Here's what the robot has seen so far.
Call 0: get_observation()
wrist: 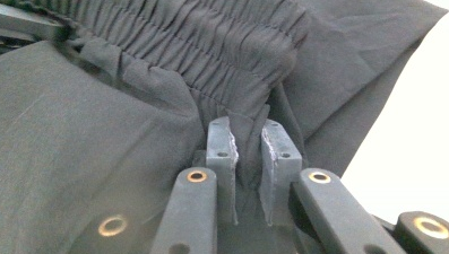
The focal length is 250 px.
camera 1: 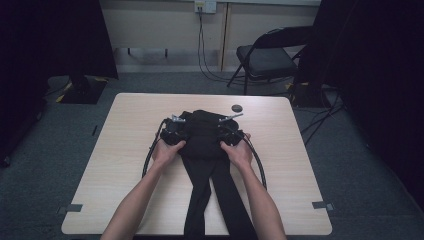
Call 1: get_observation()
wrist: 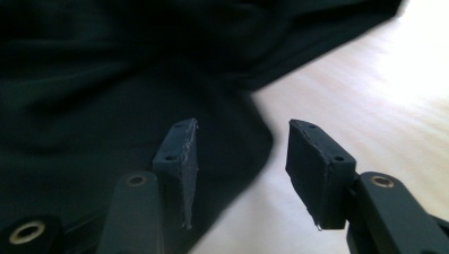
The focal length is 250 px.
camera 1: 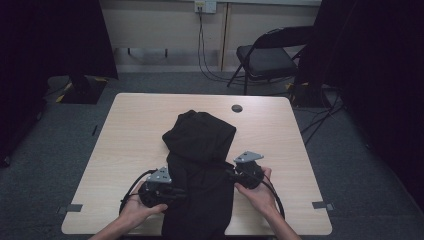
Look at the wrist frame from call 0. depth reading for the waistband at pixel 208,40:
139 millimeters
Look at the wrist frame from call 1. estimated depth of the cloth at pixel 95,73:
200 millimeters
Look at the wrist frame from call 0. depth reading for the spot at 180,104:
140 millimeters
